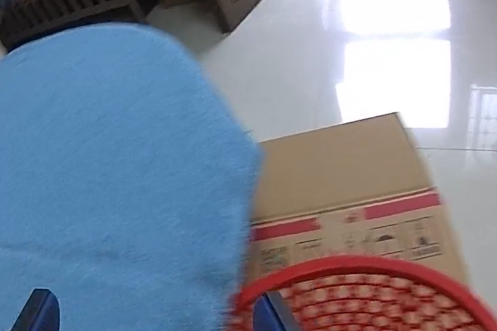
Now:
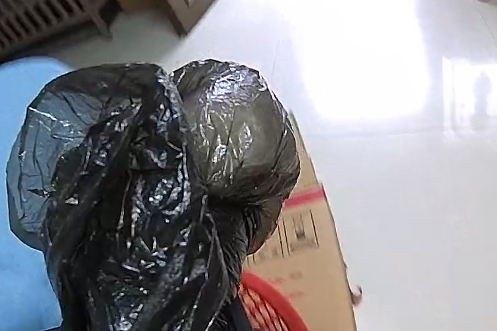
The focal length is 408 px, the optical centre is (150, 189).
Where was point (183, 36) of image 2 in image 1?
[227, 33]
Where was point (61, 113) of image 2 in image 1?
moved
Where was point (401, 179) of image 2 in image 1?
[457, 197]
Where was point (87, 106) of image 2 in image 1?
moved
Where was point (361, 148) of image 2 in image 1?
hidden
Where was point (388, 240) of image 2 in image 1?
hidden
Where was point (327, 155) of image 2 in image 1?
hidden
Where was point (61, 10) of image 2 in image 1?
out of view
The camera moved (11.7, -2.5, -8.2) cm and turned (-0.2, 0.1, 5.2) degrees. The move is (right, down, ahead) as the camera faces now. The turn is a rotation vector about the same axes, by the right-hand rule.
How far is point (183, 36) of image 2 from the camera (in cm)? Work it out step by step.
Same point in image 1: (227, 33)
Lens distortion: too large to triangulate
Depth by eye ≈ 177.6 cm
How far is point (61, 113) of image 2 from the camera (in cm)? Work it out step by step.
Same point in image 1: it moved, so can't triangulate
Depth by eye ≈ 9.5 cm
